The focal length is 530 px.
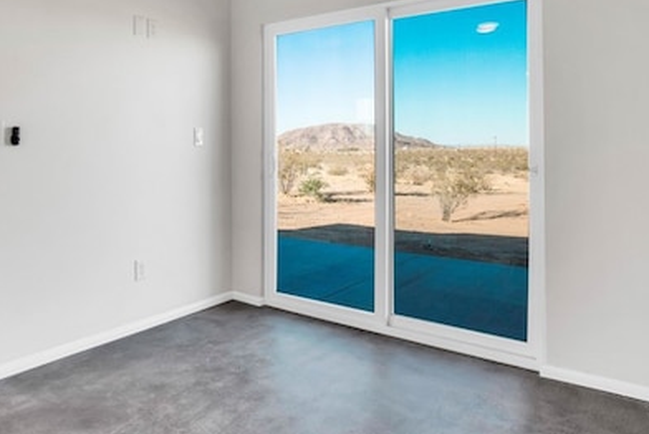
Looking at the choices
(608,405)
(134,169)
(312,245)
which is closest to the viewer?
(608,405)

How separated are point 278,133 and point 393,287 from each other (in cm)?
138

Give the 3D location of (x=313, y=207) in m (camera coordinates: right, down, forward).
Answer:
(-0.09, -0.08, 3.93)

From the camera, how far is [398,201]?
3.53 metres

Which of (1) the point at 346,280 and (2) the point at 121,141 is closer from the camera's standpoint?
(2) the point at 121,141

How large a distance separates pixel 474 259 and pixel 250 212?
1.65 metres

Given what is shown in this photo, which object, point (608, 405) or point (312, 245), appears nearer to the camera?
point (608, 405)

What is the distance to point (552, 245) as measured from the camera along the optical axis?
3055 millimetres

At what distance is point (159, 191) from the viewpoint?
3555mm

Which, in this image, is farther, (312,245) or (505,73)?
(312,245)

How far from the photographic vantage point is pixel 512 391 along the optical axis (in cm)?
290

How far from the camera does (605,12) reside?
110 inches

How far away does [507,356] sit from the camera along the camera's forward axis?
3.25 m

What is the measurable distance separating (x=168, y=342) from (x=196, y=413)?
0.94 metres

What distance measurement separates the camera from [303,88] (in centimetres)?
383

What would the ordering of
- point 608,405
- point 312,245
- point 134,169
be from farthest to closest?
point 312,245 > point 134,169 > point 608,405

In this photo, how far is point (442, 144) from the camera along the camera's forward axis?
3.36m

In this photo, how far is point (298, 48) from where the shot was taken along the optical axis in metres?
3.80

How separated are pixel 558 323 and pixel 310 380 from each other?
136 centimetres

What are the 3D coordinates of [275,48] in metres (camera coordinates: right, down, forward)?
(-0.37, -1.27, 3.86)

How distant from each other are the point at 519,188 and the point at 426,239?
644 millimetres

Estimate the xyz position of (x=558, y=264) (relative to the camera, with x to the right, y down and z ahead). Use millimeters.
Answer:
(1232, 236, 3053)

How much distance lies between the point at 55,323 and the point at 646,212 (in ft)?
10.4
